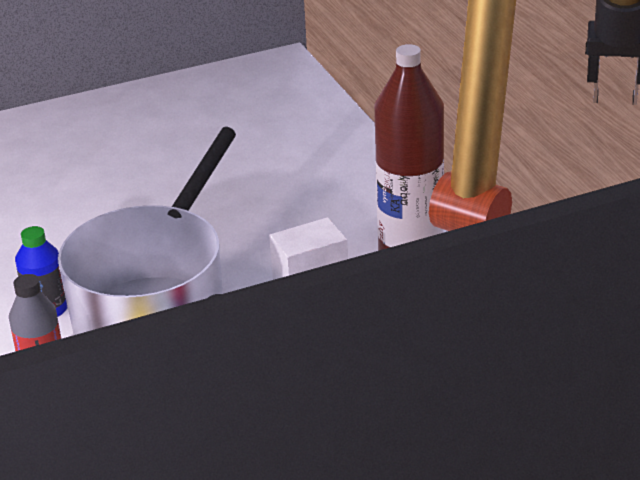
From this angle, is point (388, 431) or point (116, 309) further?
point (116, 309)

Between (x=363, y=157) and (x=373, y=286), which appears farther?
(x=363, y=157)

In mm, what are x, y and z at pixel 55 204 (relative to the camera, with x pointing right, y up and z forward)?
(-384, 52, 2152)

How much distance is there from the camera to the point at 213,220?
82.59 inches

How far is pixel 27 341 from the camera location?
1.744 m

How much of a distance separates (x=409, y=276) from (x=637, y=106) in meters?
3.148

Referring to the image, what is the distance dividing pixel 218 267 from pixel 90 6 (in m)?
0.699

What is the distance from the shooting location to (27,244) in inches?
73.64

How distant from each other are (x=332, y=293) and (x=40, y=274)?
2.829ft

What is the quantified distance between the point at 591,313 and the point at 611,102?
3033 millimetres

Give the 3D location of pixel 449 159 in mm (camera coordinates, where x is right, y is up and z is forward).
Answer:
(345, 214, 3947)

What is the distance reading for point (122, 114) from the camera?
236.3 cm

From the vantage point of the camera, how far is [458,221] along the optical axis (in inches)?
69.46

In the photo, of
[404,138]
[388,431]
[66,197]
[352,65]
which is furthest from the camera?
[352,65]

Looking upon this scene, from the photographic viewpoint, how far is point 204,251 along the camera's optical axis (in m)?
1.919

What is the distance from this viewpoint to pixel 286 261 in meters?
1.881

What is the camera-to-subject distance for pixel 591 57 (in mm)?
2022

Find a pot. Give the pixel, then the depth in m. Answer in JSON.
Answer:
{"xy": [143, 256], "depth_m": 1.964}
